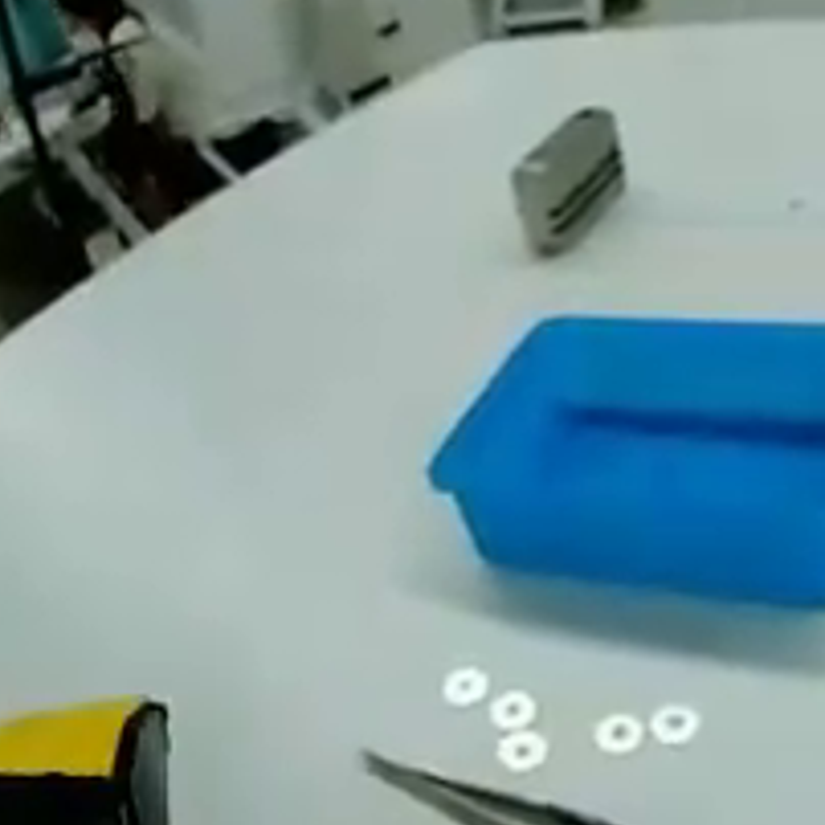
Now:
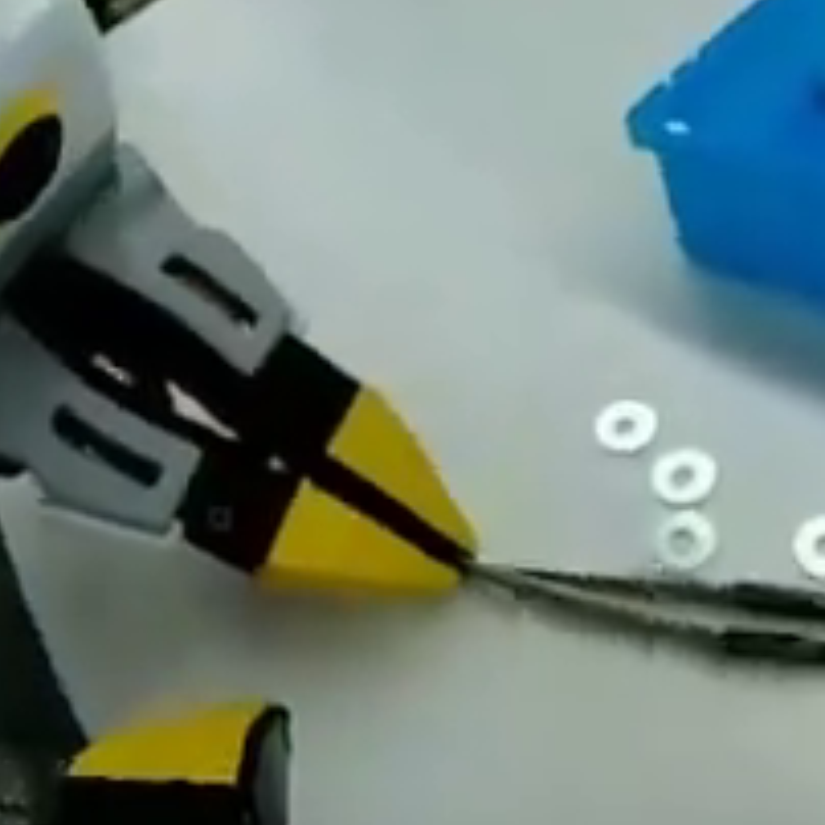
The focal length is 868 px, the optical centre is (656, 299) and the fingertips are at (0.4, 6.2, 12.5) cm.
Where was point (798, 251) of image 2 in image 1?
[564, 547]
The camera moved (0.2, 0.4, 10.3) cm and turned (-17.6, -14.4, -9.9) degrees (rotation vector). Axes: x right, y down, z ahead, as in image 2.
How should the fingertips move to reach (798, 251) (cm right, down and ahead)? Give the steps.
In image 1: (564, 547)
Lens distortion: too large to triangulate
Estimated depth ≈ 23.6 cm
Right of the camera = (x - centre x) × depth / focal length = (798 - 656) × 23.6 / 868 = 3.9 cm
Down from the camera = (y - centre y) × depth / focal length = (251 - 299) × 23.6 / 868 = -1.3 cm
Offset = (right, down, depth) - fingertips = (3.9, -1.3, 23.6) - (0.4, 6.2, 12.5) = (3.5, -7.5, 11.1) cm
Would the fingertips close on that exact spot? no
